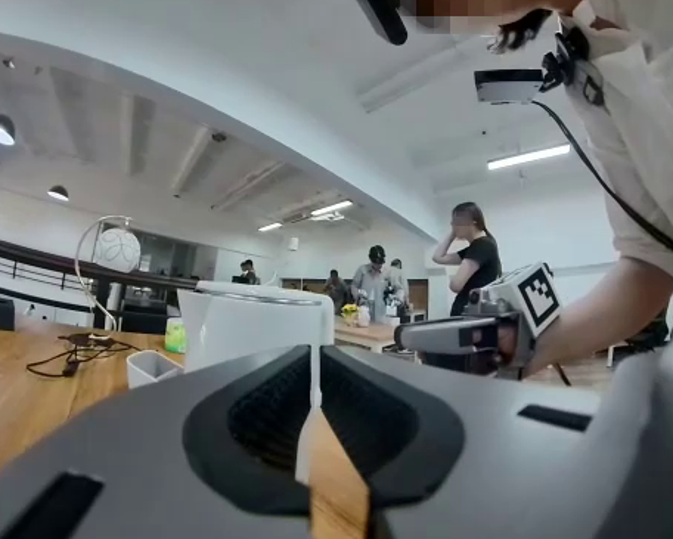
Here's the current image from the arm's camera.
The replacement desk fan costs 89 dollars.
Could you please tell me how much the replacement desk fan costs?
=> 89 dollars
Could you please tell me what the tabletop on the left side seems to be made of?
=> The tabletop seems to be made of wood.
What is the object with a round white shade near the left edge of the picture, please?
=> It is a lamp with a curved stand.
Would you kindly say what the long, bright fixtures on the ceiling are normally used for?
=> Lighting the room
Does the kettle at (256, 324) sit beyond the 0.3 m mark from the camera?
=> no
